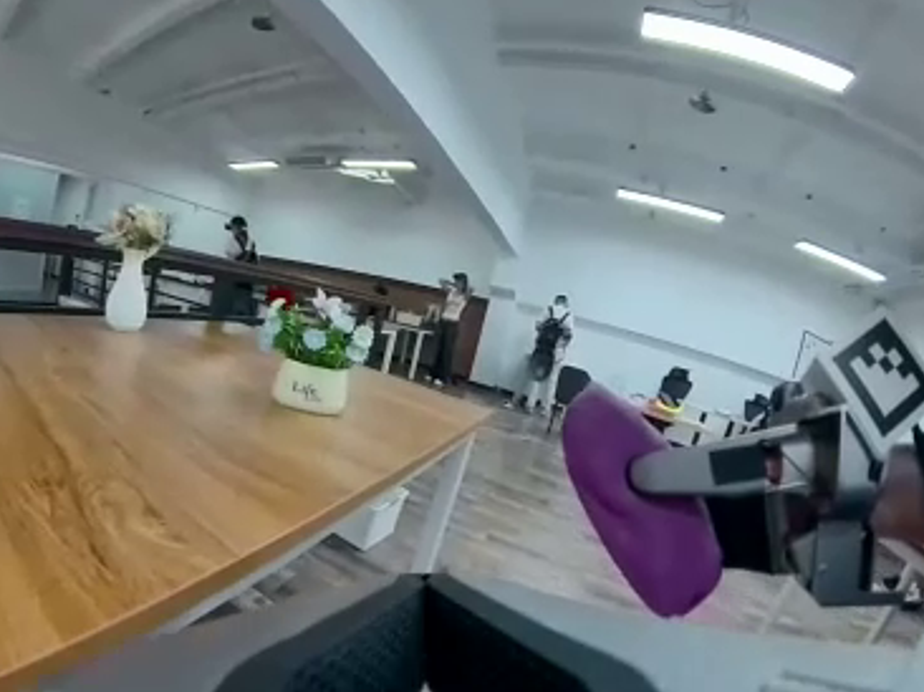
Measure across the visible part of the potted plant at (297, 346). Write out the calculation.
Real size ≈ 15.4 cm
Edge pixels: (260, 331), (347, 366)
Size in pixels = √((347 − 260)² + (366 − 331)²) = 94 px
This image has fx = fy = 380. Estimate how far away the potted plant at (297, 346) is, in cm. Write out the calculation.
Distance = focal length × real size ÷ size in pixels = 380 × 15.4 ÷ 94 = 62.3 cm
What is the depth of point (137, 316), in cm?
82.6
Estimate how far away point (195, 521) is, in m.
0.279
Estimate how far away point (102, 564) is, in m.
0.200
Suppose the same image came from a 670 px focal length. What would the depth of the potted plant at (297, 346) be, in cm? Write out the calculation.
Distance = focal length × real size ÷ size in pixels = 670 × 15.4 ÷ 94 = 109.8 cm
